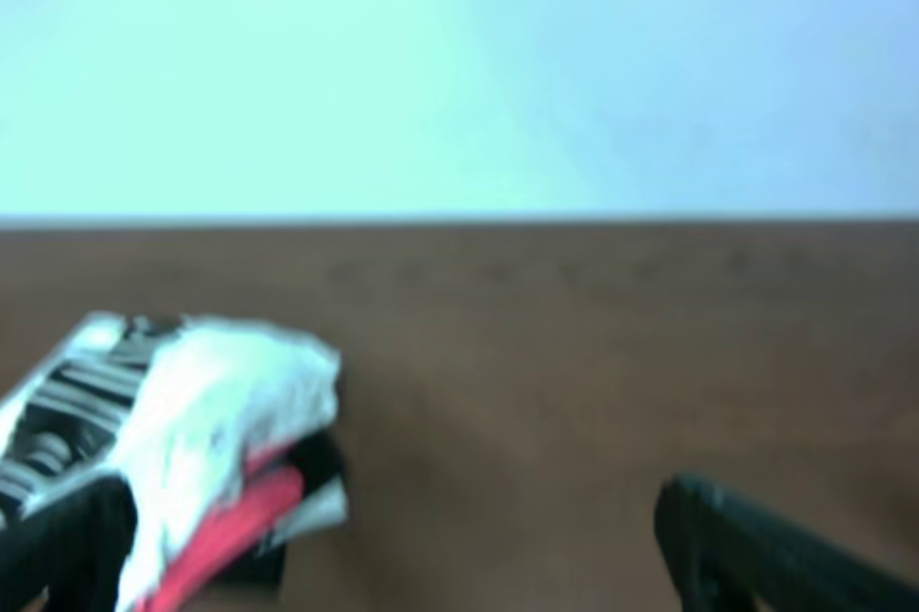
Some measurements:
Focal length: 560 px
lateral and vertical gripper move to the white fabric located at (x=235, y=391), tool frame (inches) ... left 4.9, then down 6.9
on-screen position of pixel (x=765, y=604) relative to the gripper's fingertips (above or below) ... below
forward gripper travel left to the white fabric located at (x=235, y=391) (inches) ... 11.0
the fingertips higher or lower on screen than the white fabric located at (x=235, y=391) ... lower
